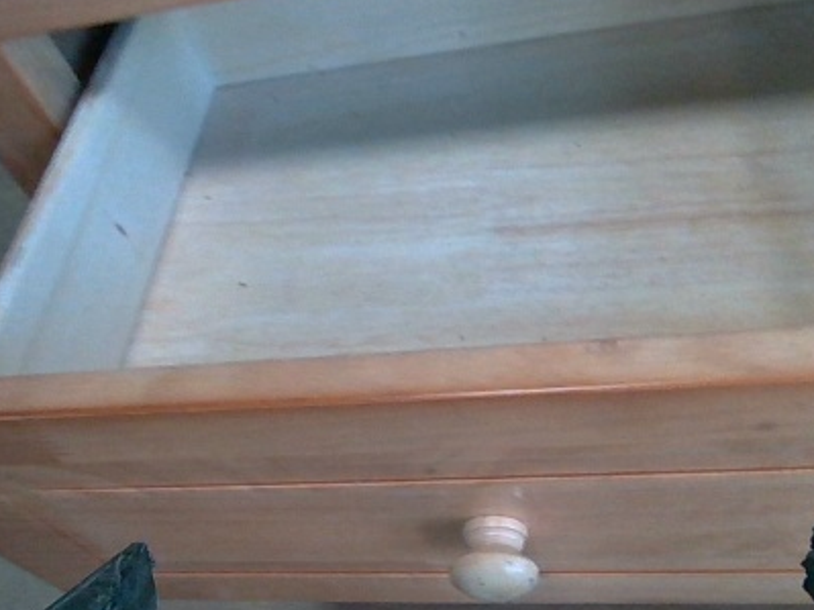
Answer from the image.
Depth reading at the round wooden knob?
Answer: The depth is 21.7 cm.
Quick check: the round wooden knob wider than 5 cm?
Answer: nope
